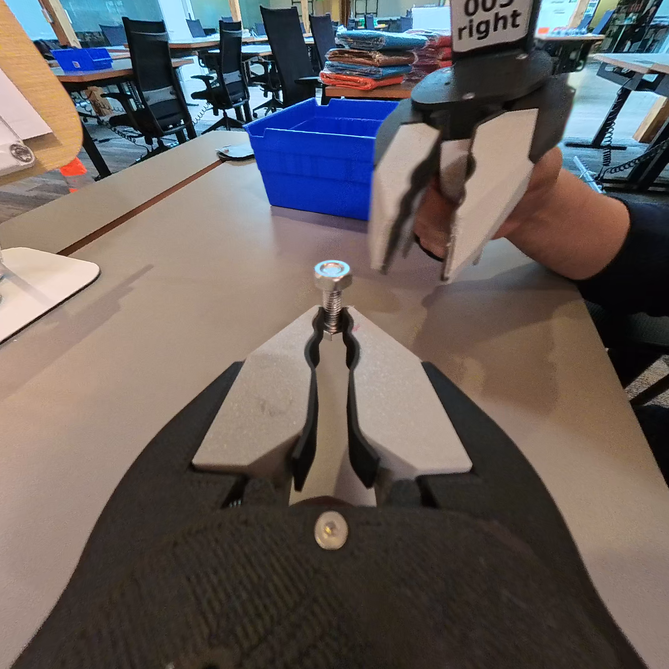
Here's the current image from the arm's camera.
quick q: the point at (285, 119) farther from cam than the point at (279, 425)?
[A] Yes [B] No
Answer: A
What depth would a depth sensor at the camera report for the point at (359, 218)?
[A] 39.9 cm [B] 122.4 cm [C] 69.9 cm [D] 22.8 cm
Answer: A
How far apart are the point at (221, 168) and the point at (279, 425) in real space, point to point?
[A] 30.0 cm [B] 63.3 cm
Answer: B
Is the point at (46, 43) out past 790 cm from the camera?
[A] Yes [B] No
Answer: B
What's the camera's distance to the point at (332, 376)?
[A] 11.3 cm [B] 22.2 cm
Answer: B
